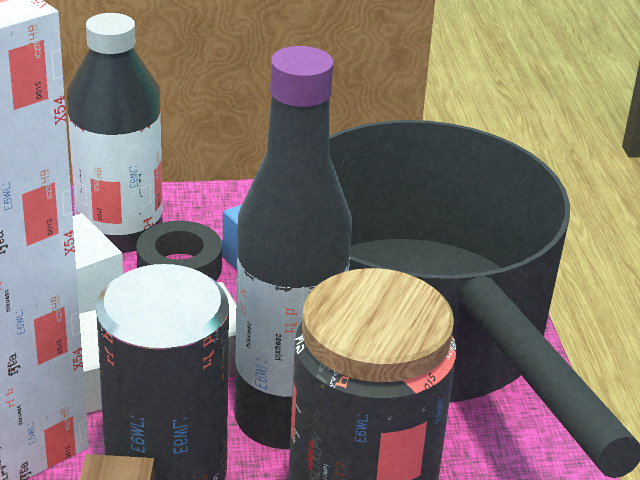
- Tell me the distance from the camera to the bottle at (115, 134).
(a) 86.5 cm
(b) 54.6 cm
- a
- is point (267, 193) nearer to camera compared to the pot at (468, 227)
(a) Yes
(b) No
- a
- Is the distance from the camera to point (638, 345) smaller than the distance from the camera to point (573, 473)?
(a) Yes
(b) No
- b
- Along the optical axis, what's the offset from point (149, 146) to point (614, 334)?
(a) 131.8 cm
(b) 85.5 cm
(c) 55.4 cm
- a
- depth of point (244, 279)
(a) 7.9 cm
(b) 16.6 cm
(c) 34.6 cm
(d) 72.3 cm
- d
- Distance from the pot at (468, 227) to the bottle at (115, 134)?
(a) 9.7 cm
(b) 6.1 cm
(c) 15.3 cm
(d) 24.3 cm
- d
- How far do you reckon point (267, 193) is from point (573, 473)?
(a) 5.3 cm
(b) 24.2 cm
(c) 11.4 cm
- b
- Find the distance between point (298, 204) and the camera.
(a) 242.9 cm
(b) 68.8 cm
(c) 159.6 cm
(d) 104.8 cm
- b
